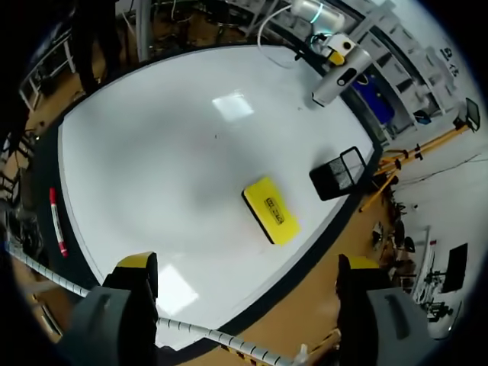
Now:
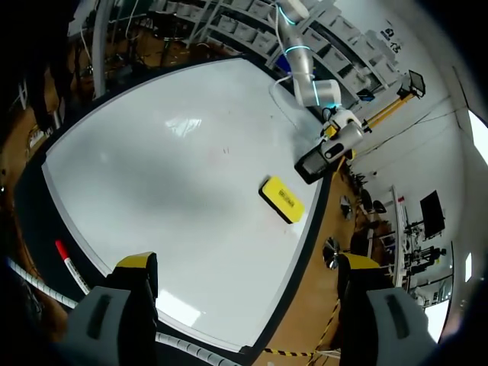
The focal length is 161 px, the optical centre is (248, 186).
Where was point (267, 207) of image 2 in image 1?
[248, 215]
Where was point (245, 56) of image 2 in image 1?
[290, 45]
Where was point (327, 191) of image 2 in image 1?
[349, 213]
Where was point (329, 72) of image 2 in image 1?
[387, 84]
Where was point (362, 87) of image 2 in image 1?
[420, 107]
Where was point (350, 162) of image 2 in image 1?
[394, 187]
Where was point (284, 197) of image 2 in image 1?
[271, 208]
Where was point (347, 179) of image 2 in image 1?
[387, 205]
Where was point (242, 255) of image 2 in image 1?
[192, 259]
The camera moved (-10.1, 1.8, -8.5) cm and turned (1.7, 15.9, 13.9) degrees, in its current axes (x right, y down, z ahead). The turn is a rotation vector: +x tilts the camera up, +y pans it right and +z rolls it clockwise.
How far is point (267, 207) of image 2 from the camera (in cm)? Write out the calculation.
Same point in image 1: (248, 215)
Lens distortion: small
Corrected for the turn = (248, 215) rotated by (-1.7, -15.9, -13.9) degrees = (210, 226)
Shift in x = 210 - 267 = -57 px
Pixels from centre = 210 - 248 = -38 px
Depth = (focal length * move right - pixels from centre * move ahead) / shift = (161 * (-10.1) - (-38) * (-8.5)) / (-57) = (-1626.1 - 323) / (-57) = -1949.1 / (-57) = 34.2 cm
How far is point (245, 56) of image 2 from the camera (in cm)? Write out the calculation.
Same point in image 1: (290, 45)
Lens distortion: too large to triangulate
Depth by eye ~ 63.8 cm
